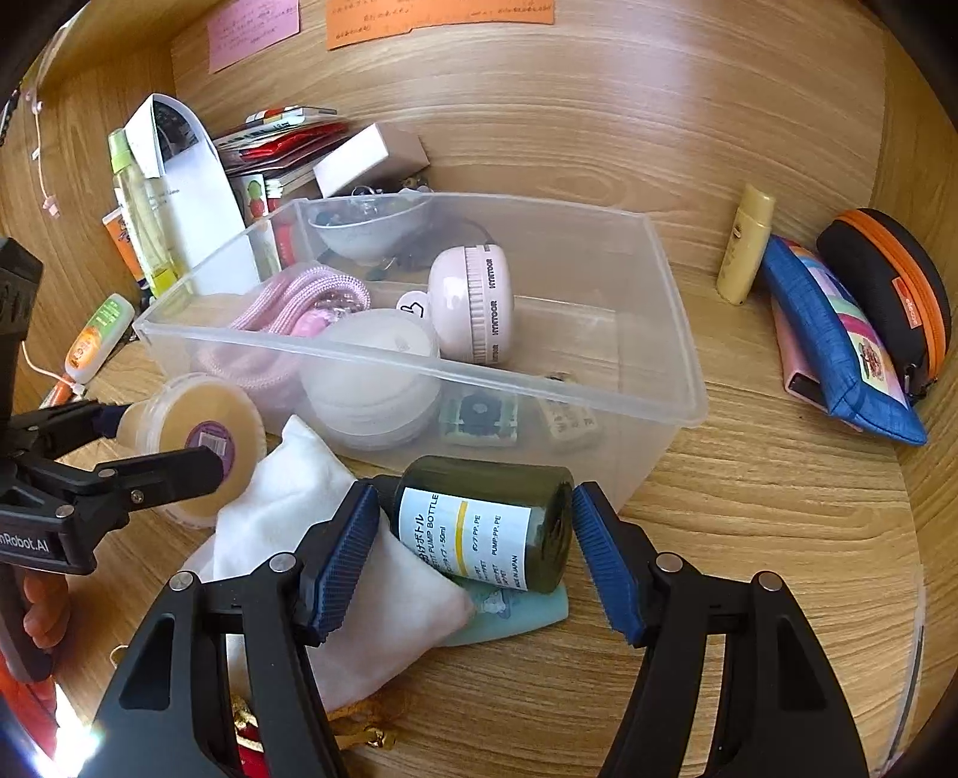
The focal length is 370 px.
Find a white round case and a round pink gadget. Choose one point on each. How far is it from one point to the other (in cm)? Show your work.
White round case: pixel (372, 376), depth: about 11.1 cm
Round pink gadget: pixel (472, 305), depth: about 15.7 cm
Offset across the image: about 4.6 cm
Depth offset = 15.7 - 11.1 = 4.6 cm
Straight-line distance = sqrt(offset across the image^2 + depth offset^2) = sqrt(4.6^2 + 4.6^2) = 6.5 cm
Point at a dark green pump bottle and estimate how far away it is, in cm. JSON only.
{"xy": [479, 520], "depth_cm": 9.7}
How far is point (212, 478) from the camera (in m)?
0.114
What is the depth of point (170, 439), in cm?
10.6
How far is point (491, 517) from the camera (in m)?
0.097
